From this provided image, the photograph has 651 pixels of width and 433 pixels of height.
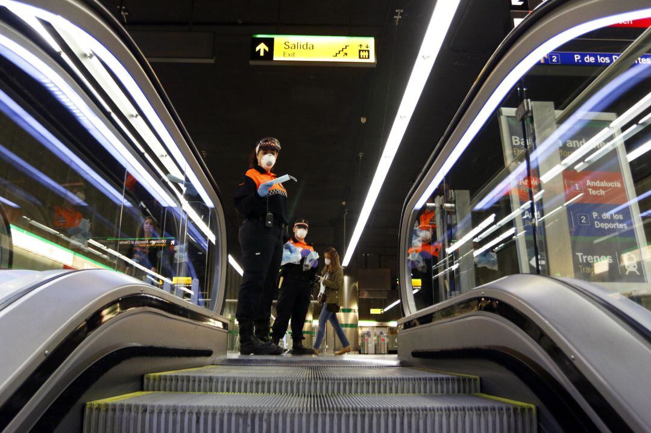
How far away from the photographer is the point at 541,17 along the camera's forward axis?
2.07m

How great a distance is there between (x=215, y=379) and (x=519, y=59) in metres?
2.15

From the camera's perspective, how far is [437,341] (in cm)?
308

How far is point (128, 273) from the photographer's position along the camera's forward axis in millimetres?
3650

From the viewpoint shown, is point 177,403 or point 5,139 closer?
point 177,403

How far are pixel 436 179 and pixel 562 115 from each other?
1.19 meters

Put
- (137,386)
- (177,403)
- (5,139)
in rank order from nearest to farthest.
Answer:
(177,403)
(137,386)
(5,139)

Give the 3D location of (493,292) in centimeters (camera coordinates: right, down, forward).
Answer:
(73, 33, 212)

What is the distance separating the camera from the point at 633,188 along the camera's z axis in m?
4.22

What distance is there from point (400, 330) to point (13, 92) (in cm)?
336

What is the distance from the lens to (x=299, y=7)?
25.0ft

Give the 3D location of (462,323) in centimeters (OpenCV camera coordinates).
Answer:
(71, 55, 254)

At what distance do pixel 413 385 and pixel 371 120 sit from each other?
9.05 metres

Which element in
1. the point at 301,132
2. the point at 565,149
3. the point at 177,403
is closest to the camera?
the point at 177,403

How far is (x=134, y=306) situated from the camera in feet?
7.09

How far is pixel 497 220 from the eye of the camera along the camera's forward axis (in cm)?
367

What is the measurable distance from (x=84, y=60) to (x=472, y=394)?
9.52 feet

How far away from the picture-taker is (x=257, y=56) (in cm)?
584

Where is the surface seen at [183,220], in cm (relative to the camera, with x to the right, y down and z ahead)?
(-125, 4, 430)

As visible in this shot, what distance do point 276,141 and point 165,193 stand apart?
1189mm

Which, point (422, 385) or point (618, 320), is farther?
point (422, 385)

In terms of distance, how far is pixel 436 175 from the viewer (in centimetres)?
422

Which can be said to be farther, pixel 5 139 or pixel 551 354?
pixel 5 139
